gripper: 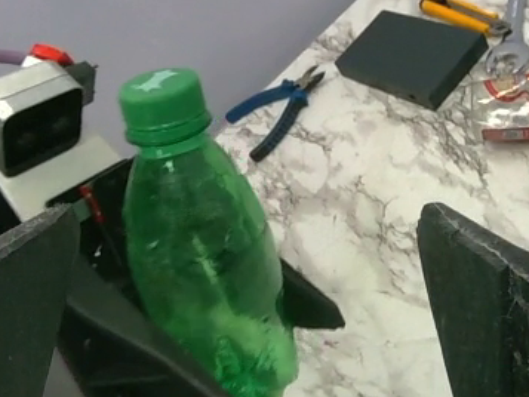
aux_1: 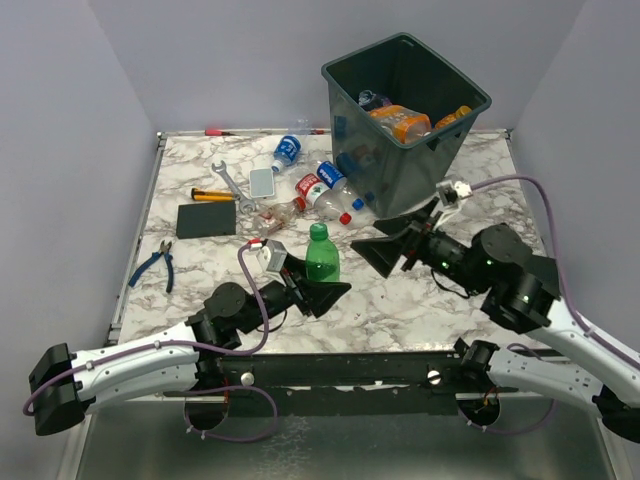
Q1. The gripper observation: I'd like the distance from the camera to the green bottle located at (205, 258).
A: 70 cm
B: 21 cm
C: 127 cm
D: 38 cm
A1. B

